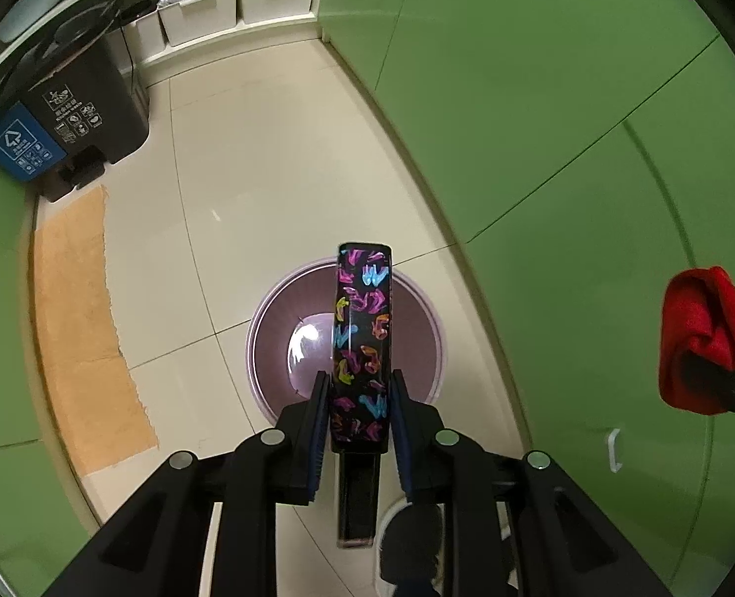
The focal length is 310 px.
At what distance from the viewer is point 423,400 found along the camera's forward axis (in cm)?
32.4

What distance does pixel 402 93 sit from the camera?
487 mm

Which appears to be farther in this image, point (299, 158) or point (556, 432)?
point (299, 158)

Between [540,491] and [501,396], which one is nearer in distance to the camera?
[540,491]

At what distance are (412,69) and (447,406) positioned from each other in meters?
0.61

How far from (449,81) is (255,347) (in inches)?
17.96

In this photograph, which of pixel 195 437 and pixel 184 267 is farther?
pixel 184 267

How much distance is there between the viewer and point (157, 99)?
54.3 centimetres

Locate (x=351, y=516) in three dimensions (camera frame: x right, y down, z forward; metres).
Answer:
(-0.005, 0.081, 0.092)

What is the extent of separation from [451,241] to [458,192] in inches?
5.07

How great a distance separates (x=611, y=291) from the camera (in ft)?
0.87

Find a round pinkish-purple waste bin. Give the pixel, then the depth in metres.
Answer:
(277, 342), 0.371 metres

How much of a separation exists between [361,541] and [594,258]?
35.4 cm

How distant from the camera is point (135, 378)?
42.0cm

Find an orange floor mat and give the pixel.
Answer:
(78, 322)

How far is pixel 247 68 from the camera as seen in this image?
0.61 metres

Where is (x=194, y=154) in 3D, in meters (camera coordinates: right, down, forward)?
(-0.374, -0.319, 0.529)

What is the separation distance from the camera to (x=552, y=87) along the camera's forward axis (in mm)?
225

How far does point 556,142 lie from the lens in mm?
261
